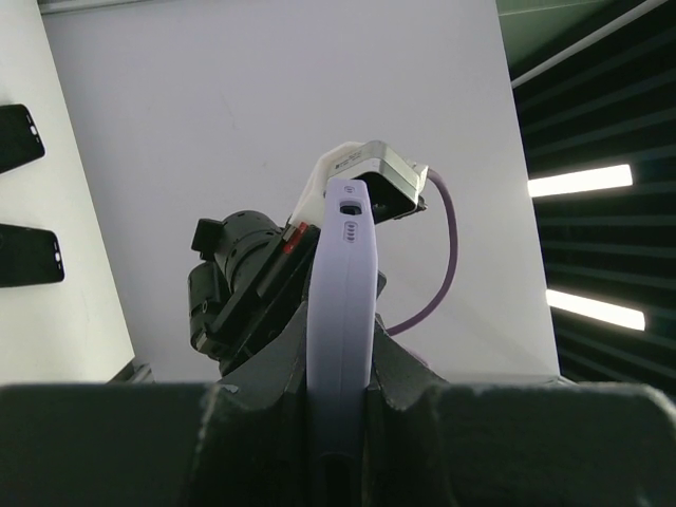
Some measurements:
Of the two, point x=343, y=195 and point x=135, y=480, the farther is point x=343, y=195.
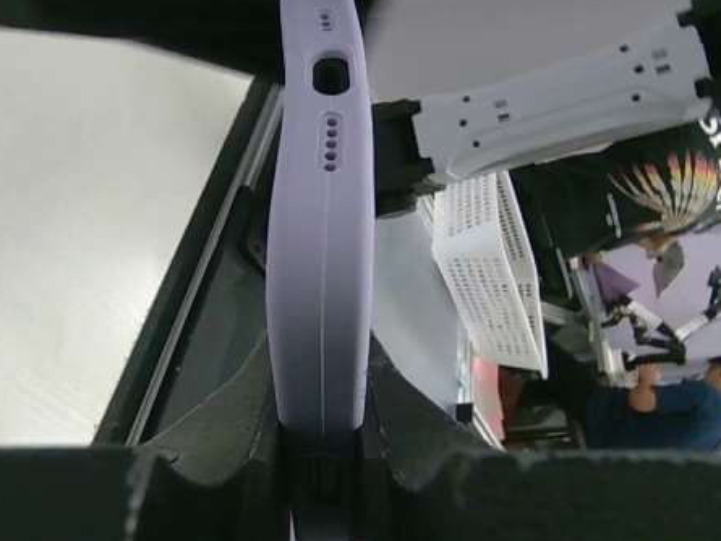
Of the two, point x=248, y=511 and point x=657, y=225, the farther is point x=657, y=225.
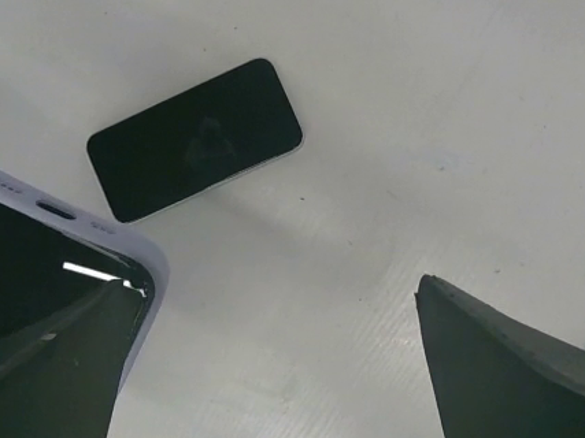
Of the two, point x=91, y=383 and point x=130, y=39, the farther is point x=130, y=39.
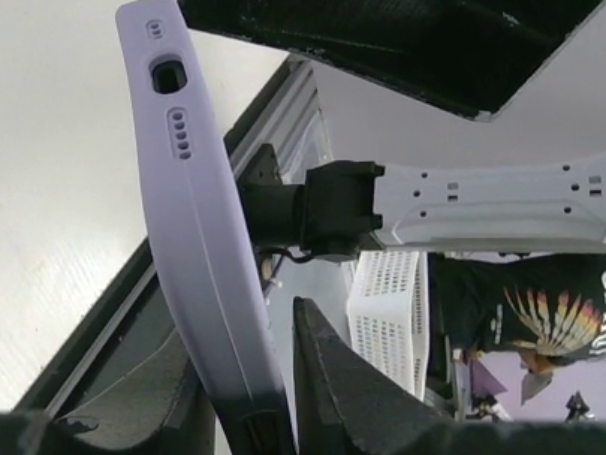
Of the two, point x=487, y=346 and point x=364, y=148, the farther is point x=487, y=346.
